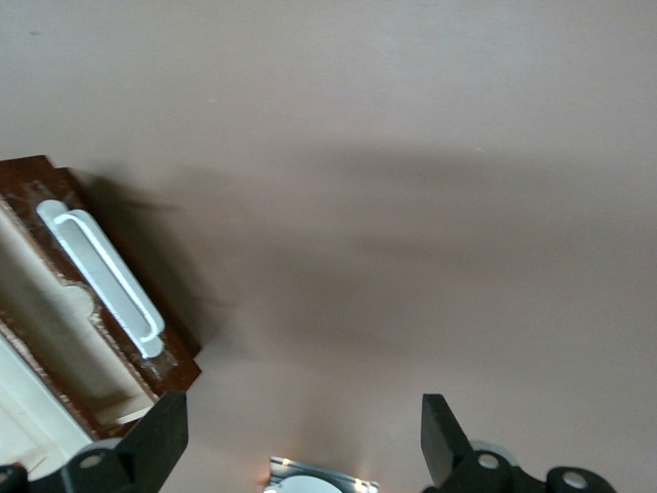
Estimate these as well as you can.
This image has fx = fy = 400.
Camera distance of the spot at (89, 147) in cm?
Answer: roughly 57.5 cm
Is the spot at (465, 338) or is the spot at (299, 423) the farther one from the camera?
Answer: the spot at (299, 423)
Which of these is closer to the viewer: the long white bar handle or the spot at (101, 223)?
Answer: the long white bar handle
